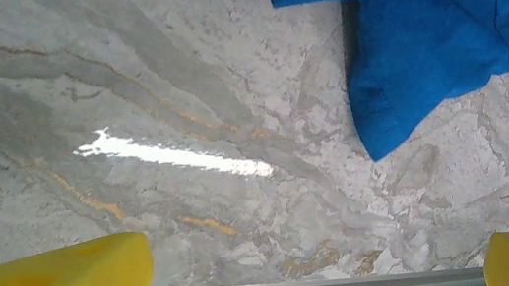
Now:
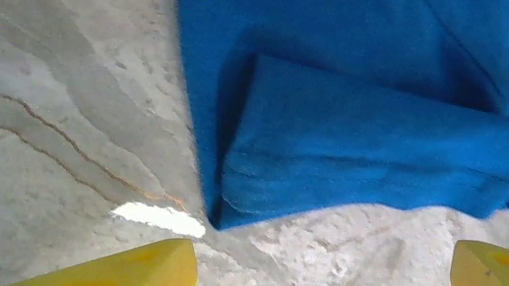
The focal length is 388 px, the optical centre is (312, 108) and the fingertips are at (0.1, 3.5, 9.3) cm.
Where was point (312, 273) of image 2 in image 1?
[355, 179]
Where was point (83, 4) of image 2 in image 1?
out of view
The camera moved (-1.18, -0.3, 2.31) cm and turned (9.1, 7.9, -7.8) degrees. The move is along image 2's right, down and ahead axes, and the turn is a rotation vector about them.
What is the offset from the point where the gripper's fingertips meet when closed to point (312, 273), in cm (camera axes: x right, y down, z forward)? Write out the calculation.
Match in image 1: (355, 179)
Lens distortion: small
With the camera's turn undone = (355, 179) rotated by (-9.1, -7.9, 7.8) degrees = (287, 246)
Disparity in y = 246 - 273 = -27 px
Pixels from centre = 246 - 108 = 138 px
Depth = (focal length × move down - pixels from centre × move ahead) / disparity = (388 × (-0.3) - 138 × 2.31) / (-27) = (-116.4 - 318.78) / (-27) = -435.18 / (-27) = 16.1 cm
Right of the camera = (x - centre x) × depth / focal length = (312 - 312) × 16.1 / 388 = 0.0 cm
Down from the camera = (y - centre y) × depth / focal length = (273 - 108) × 16.1 / 388 = 6.8 cm
Offset = (right, down, depth) - fingertips = (0.0, 6.8, 16.1) - (0.1, 3.5, 9.3) = (-0.1, 3.3, 6.8) cm
Between the fingers? no
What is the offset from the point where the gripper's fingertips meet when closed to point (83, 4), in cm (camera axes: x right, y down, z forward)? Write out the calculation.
Match in image 1: out of view, so can't triangulate
Depth by eye ≈ 8.2 cm
Right of the camera = (x - centre x) × depth / focal length = (83 - 312) × 8.2 / 388 = -4.8 cm
Down from the camera = (y - centre y) × depth / focal length = (4 - 108) × 8.2 / 388 = -2.2 cm
Offset = (right, down, depth) - fingertips = (-4.8, -2.2, 8.2) - (0.1, 3.5, 9.3) = (-4.9, -5.7, -1.1) cm
Between the fingers? no
